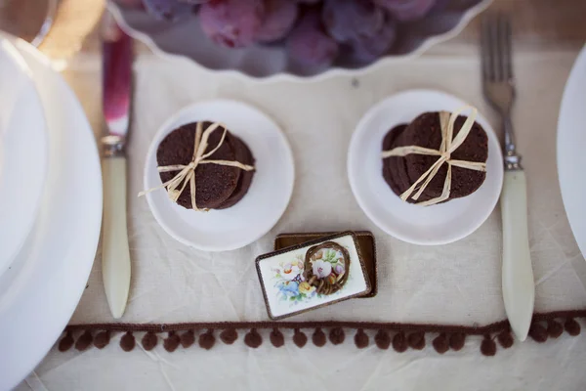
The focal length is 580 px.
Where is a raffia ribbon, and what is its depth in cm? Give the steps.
Position in the image: (193, 164)
Opposite edges: (139, 195), (227, 131)
Apparent size = sqrt((227 - 139)^2 + (195 - 131)^2) = 109 px
Real size ≈ 6.0 cm
Distance from the camera = focal length * real size / apparent size = 580 * 6.0 / 109 = 31.9 cm
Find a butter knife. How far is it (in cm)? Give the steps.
Position in the image: (116, 162)
Opposite edges: (110, 16), (116, 318)
Apparent size = sqrt((116 - 110)^2 + (318 - 16)^2) = 302 px
Real size ≈ 18.7 cm
Distance from the camera = focal length * real size / apparent size = 580 * 18.7 / 302 = 35.9 cm
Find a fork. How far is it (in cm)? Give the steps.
Position in the image: (513, 175)
Opposite edges: (495, 17), (524, 339)
Apparent size = sqrt((524 - 495)^2 + (339 - 17)^2) = 323 px
Real size ≈ 19.5 cm
Distance from the camera = focal length * real size / apparent size = 580 * 19.5 / 323 = 35.0 cm
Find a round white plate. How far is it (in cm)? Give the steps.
Position in the image: (408, 213)
Opposite edges: (365, 115), (467, 235)
Apparent size = sqrt((467 - 365)^2 + (235 - 115)^2) = 157 px
Real size ≈ 9.5 cm
Distance from the camera = focal length * real size / apparent size = 580 * 9.5 / 157 = 35.1 cm
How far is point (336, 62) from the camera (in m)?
0.272
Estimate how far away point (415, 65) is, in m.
0.371
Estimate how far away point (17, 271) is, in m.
0.330
